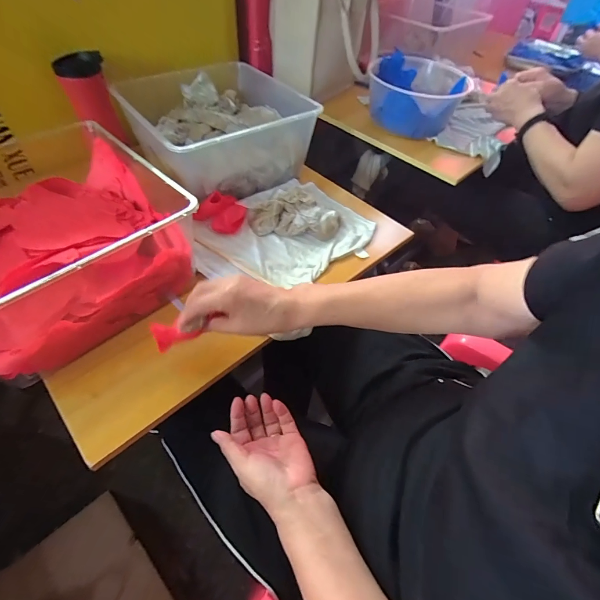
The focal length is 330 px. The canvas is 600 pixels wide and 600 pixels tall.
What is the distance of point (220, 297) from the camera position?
1.186ft

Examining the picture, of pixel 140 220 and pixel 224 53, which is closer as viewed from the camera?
pixel 140 220

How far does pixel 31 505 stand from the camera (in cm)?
76.6

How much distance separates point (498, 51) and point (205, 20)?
1235mm

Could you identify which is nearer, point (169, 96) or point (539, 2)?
point (169, 96)

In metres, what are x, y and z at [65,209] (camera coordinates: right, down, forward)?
(-0.339, -0.131, 0.481)

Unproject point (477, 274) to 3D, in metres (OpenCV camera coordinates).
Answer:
(0.194, -0.028, 0.364)

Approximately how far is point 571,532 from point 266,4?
102.1 cm

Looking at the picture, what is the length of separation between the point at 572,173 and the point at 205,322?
67.6cm

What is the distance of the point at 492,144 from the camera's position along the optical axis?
0.751m

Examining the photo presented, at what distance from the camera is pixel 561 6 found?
5.558ft

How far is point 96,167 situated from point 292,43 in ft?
1.971

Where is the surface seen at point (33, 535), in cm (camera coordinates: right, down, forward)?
(-55.4, 49.0, 69.2)

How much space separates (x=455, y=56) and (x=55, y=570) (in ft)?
5.930

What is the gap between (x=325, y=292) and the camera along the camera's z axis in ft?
1.250

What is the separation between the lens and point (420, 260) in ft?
4.030

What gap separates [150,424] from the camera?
15.39 inches

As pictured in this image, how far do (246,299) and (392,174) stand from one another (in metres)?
0.817

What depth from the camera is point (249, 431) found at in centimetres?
41.1

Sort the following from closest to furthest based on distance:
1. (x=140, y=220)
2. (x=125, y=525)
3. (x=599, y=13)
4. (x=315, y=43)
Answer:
(x=140, y=220)
(x=125, y=525)
(x=315, y=43)
(x=599, y=13)

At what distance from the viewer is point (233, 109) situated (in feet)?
2.438

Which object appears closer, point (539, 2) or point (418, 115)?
point (418, 115)

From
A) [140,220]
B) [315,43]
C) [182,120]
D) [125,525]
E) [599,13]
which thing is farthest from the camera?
[599,13]
